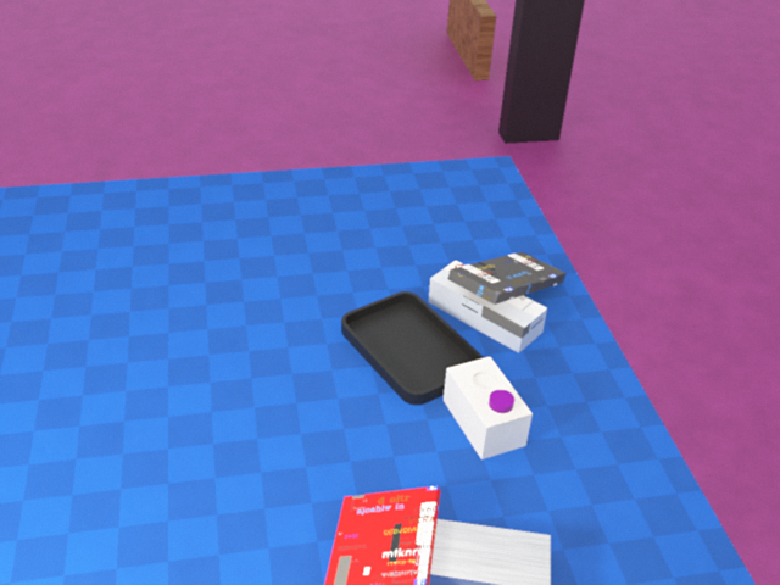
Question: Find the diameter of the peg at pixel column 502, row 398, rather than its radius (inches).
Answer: about 1 inch

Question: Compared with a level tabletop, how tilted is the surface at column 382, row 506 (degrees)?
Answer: about 22°

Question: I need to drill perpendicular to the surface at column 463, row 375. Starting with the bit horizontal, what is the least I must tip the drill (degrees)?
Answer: about 90°

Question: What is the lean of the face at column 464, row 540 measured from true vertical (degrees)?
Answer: about 90°

